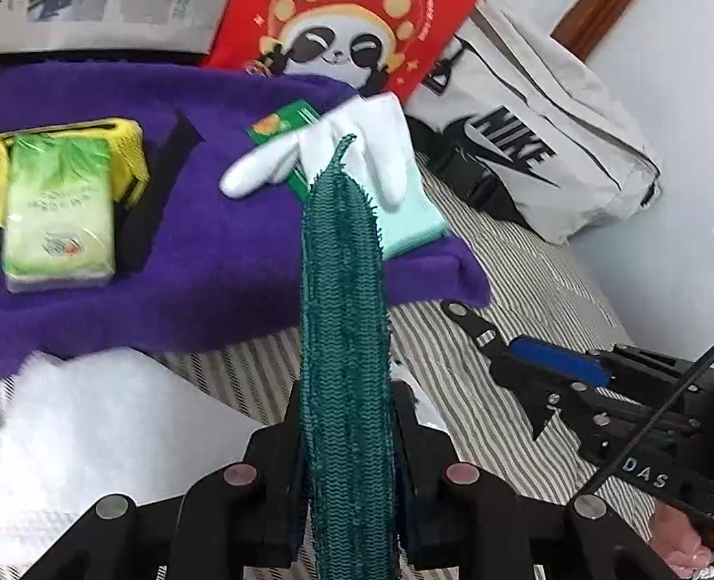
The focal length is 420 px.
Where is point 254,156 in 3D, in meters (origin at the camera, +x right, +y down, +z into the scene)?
(-0.067, -0.088, 0.262)

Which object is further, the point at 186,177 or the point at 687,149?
the point at 687,149

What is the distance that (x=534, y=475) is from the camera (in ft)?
0.821

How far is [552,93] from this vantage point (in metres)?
0.405

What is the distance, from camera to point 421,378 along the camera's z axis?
257mm

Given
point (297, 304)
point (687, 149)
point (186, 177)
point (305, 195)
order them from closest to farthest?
1. point (297, 304)
2. point (186, 177)
3. point (305, 195)
4. point (687, 149)

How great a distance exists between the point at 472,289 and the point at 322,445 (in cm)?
25.1

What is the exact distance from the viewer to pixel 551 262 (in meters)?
0.459

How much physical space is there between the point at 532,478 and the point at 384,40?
38.5 cm

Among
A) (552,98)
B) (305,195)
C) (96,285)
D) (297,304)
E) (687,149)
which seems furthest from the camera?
(687,149)

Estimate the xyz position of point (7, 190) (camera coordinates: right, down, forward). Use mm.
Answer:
(-164, -46, 143)

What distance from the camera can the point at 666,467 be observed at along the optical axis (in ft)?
0.373

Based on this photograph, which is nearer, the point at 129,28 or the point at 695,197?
the point at 129,28

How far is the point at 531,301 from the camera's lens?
1.243ft

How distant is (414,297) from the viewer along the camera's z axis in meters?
0.287

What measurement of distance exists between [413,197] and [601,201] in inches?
11.19

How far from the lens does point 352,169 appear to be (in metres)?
0.259

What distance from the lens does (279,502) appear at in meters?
0.074

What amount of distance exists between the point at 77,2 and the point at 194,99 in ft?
0.418

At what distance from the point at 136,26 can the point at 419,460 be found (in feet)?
1.063

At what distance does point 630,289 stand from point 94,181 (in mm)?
698

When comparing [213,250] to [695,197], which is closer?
[213,250]

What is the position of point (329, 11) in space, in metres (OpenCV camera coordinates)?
(-0.022, -0.236, 0.300)
